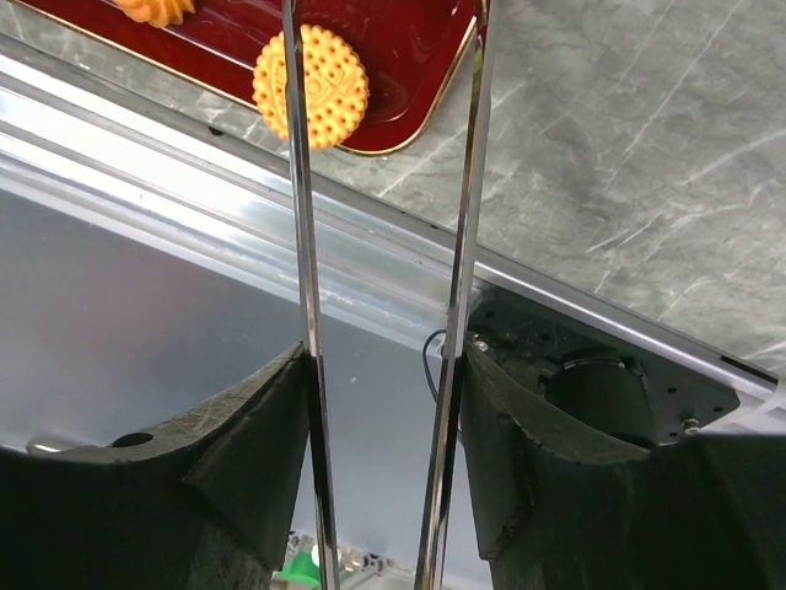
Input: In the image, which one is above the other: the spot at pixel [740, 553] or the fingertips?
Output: the fingertips
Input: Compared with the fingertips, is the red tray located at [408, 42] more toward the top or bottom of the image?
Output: top
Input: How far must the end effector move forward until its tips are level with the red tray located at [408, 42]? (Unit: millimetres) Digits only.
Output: 128
